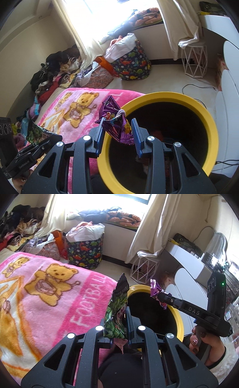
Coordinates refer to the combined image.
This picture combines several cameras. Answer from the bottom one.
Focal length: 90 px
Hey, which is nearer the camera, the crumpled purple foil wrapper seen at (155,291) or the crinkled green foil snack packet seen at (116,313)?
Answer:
The crinkled green foil snack packet.
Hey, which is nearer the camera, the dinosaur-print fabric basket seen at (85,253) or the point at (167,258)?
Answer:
The dinosaur-print fabric basket seen at (85,253).
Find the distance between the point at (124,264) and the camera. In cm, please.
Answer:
Around 153.0 cm.
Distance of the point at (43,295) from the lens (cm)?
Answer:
Around 22.3 cm.
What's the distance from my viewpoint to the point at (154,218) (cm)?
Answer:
Around 87.6 cm.
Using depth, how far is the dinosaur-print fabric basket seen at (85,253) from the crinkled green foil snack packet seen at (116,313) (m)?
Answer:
Around 1.142 m.
